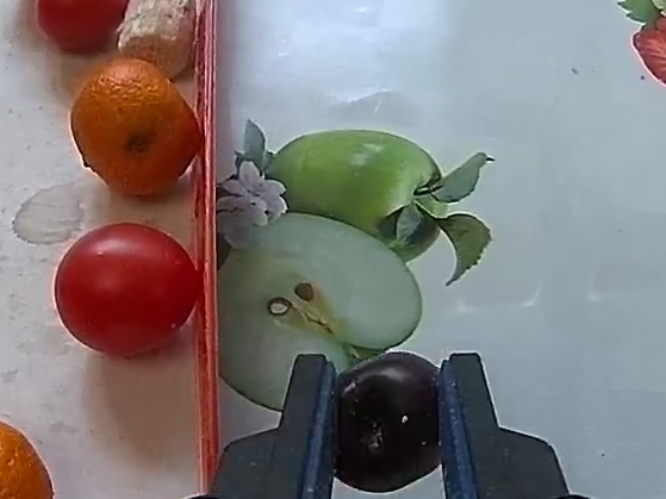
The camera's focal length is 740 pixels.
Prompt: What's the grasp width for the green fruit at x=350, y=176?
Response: 4.3 cm

